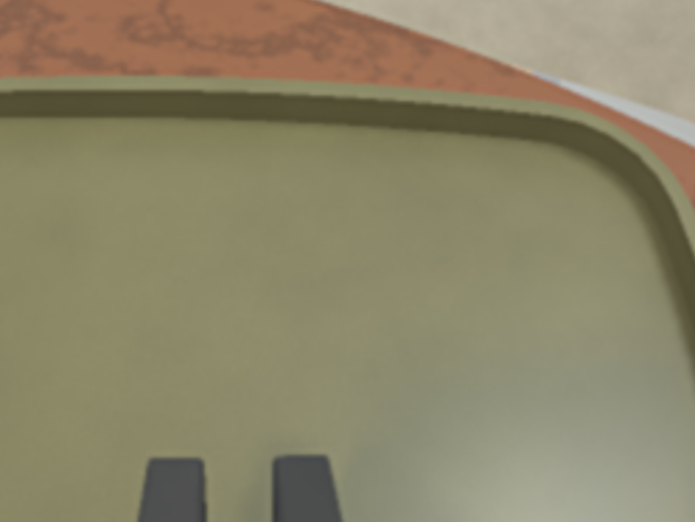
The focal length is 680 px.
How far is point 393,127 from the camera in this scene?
0.645 ft

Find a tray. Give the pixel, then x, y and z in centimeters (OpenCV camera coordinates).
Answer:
(234, 318), at (-2.5, 1.3, 15.1)

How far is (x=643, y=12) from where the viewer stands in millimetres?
507

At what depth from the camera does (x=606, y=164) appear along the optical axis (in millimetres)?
199

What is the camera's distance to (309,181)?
180 mm

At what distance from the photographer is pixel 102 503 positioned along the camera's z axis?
0.394ft

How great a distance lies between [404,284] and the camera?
162 millimetres

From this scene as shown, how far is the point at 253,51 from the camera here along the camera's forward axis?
0.219 m
